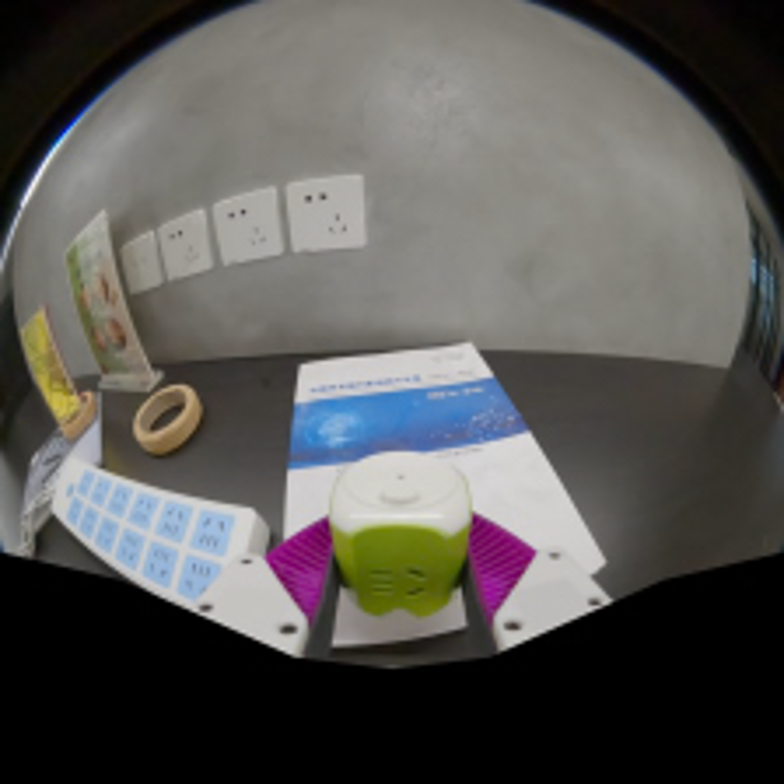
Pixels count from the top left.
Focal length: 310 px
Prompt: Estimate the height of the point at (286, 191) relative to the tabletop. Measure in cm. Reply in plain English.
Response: Measured up from the tabletop, the point at (286, 191) is at 22.1 cm.

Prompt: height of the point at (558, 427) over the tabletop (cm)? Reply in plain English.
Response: The point at (558, 427) is 0.0 cm above the tabletop.

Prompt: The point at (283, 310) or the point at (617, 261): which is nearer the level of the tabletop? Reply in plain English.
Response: Of the point at (283, 310) and the point at (617, 261), the point at (283, 310) is lower.

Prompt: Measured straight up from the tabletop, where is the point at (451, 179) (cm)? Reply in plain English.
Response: Relative to the tabletop, the height of the point at (451, 179) is 22.2 cm.

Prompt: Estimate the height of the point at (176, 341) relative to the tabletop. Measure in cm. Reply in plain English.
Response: The point at (176, 341) is 4.2 cm above the tabletop.

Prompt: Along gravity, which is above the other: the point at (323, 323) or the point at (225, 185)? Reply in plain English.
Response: Of the point at (323, 323) and the point at (225, 185), the point at (225, 185) is higher.

